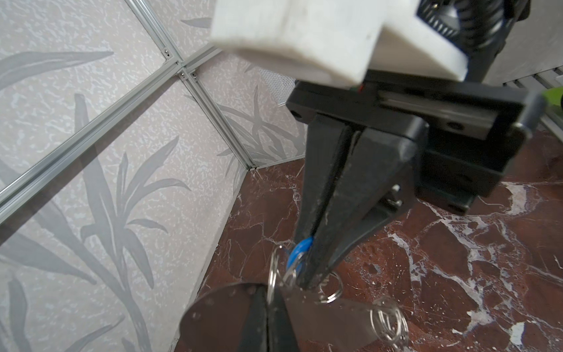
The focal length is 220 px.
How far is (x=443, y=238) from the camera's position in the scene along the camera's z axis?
1.260ft

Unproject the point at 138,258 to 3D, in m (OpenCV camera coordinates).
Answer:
(-0.314, 0.167, 0.472)

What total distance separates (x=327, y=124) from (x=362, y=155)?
0.023 meters

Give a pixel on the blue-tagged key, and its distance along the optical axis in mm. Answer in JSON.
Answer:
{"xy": [297, 250], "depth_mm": 114}

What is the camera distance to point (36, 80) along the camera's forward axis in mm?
369

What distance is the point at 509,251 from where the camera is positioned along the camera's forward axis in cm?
33.6

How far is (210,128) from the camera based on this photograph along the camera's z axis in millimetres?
729

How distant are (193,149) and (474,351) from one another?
2.221ft

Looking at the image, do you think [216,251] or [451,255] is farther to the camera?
[216,251]

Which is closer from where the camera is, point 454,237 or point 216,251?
point 454,237

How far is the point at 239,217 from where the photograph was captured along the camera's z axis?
65.3 centimetres

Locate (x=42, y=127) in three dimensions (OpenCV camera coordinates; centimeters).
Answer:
(-41.9, -8.0, 36.6)

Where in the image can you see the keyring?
(389, 323)

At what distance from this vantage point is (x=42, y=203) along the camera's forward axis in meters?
0.352

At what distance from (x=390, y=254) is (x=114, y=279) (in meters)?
0.524

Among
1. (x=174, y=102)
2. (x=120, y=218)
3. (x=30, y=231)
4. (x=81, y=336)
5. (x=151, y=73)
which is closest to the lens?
(x=30, y=231)

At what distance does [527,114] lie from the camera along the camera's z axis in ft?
0.258

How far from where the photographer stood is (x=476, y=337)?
0.295 meters

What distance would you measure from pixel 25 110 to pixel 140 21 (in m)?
0.348
